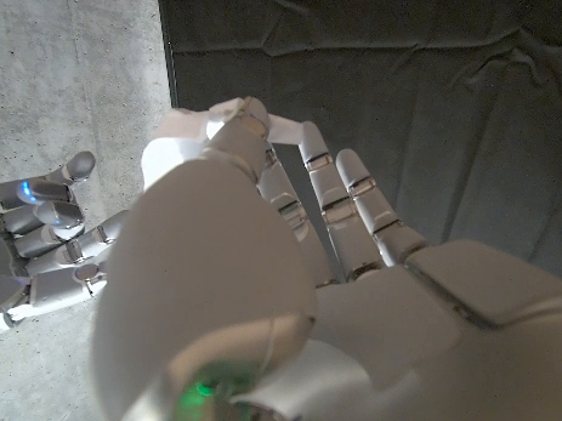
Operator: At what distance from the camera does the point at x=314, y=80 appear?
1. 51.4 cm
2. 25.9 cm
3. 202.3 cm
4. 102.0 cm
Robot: 1
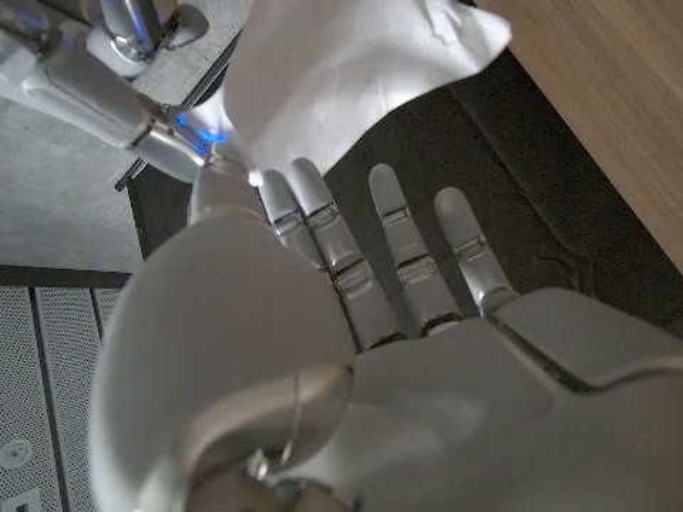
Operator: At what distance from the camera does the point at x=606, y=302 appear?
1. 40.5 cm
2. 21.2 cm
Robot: 1
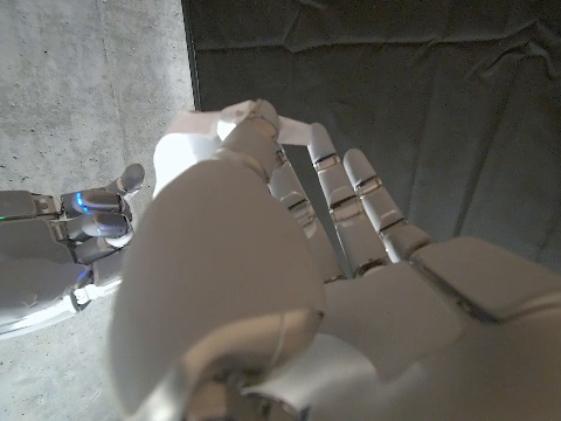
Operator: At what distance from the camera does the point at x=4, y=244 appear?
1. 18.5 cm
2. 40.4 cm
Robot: 1
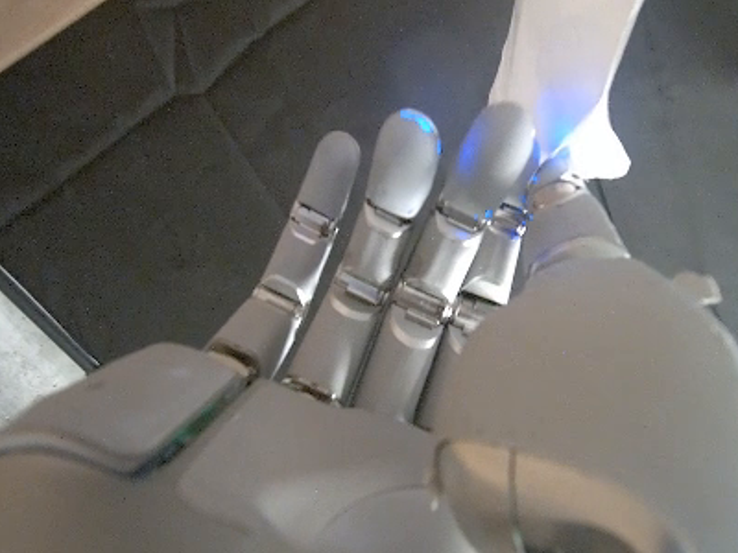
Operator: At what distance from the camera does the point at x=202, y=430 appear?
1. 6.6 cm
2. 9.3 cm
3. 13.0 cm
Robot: 1
